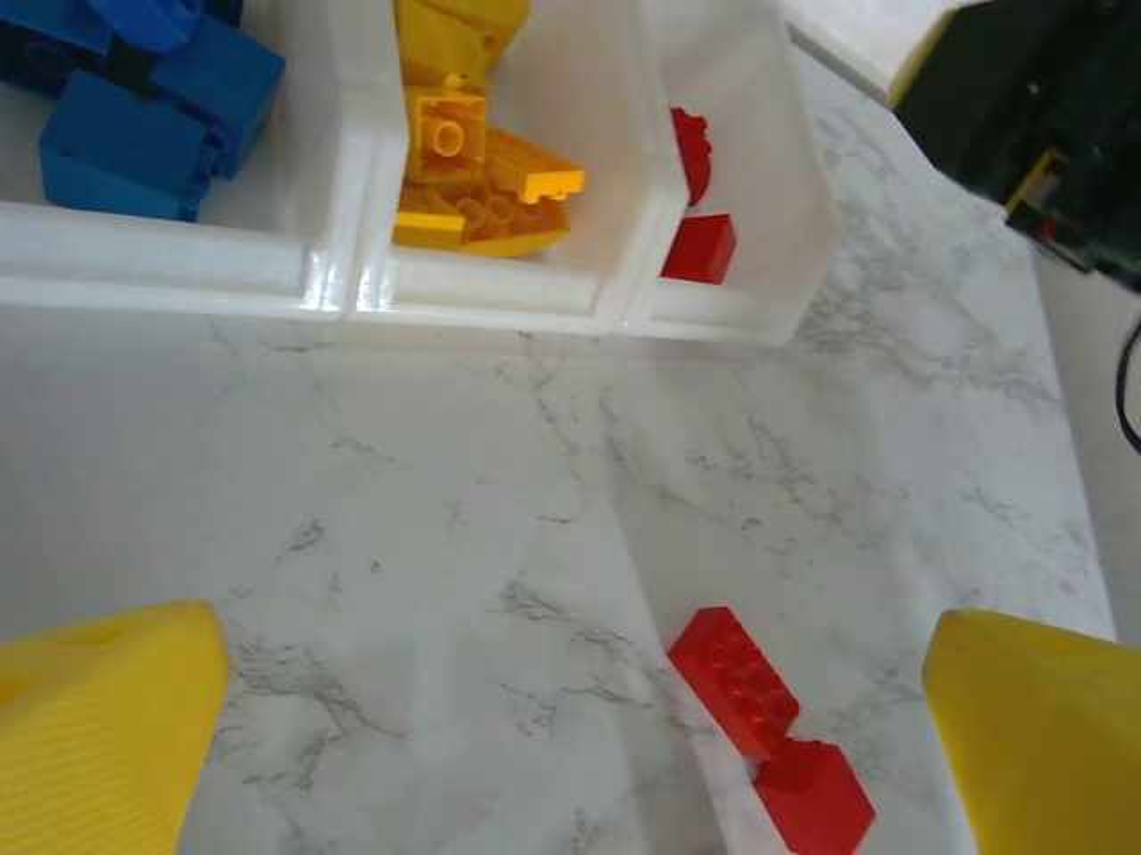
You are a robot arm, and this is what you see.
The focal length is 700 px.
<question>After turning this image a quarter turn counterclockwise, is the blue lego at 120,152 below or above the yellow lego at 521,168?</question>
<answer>Below.</answer>
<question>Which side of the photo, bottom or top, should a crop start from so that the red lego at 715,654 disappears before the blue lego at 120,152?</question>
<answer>Bottom.</answer>
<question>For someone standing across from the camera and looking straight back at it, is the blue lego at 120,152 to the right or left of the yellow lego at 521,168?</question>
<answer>Right.</answer>
